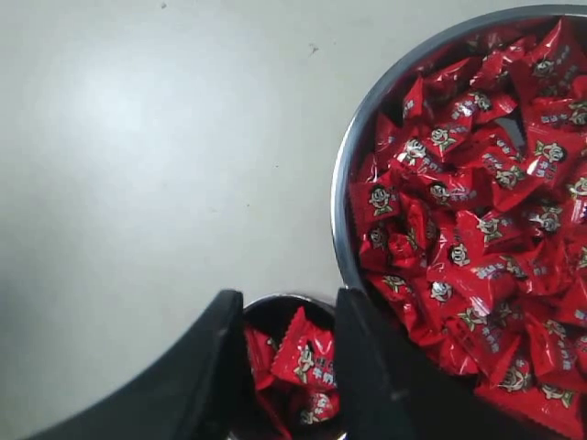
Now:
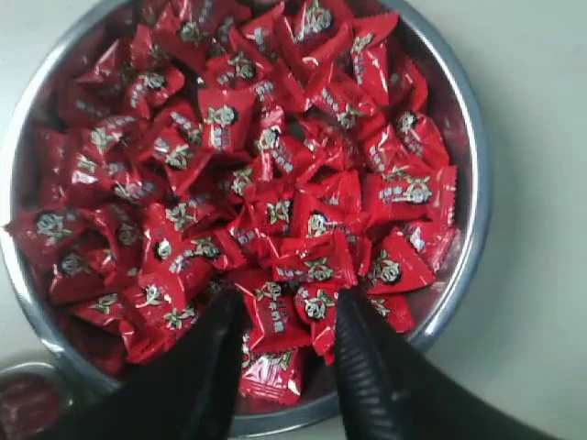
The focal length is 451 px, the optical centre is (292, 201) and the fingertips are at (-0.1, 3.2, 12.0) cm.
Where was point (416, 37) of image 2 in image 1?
out of view
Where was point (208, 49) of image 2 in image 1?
[542, 89]
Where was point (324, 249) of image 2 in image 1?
out of view
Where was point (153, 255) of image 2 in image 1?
[446, 256]
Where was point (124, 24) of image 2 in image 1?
[467, 45]
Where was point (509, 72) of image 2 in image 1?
out of view
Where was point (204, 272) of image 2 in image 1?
[509, 289]
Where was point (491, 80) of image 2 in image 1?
out of view
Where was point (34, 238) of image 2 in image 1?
[365, 205]
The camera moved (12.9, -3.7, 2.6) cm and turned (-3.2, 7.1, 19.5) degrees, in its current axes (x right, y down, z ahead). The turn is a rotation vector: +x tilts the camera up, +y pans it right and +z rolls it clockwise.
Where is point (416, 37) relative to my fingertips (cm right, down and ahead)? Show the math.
In image 1: out of view, so can't triangulate
Depth by eye ~ 21.8 cm
Right of the camera = (x - centre x) * depth / focal length = (416 - 292) * 21.8 / 451 = 6.0 cm
Down from the camera = (y - centre y) * depth / focal length = (37 - 201) * 21.8 / 451 = -7.9 cm
From the fingertips = (right, down, depth) - fingertips = (6.0, -7.9, 21.8) - (-0.1, 3.2, 12.0) = (6.1, -11.1, 9.8) cm
Between the fingers? no
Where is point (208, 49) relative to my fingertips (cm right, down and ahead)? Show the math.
In image 1: (542, 89)
Lens distortion: small
Without the rotation = (542, 89) rotated by (3.2, -7.1, -19.5) degrees = (425, 3)
Shift in x = 425 - 208 = 217 px
Pixels from centre = 425 - 292 = 133 px
Depth = (focal length * move right - pixels from centre * move ahead) / shift = (451 * 12.9 - 133 * 2.6) / 217 = (5817.9 - 345.8) / 217 = 5472.1 / 217 = 25.2 cm
Right of the camera = (x - centre x) * depth / focal length = (208 - 292) * 25.2 / 451 = -4.7 cm
Down from the camera = (y - centre y) * depth / focal length = (49 - 201) * 25.2 / 451 = -8.5 cm
From the fingertips = (right, down, depth) - fingertips = (-4.7, -8.5, 25.2) - (-0.1, 3.2, 12.0) = (-4.6, -11.7, 13.2) cm
Between the fingers? no
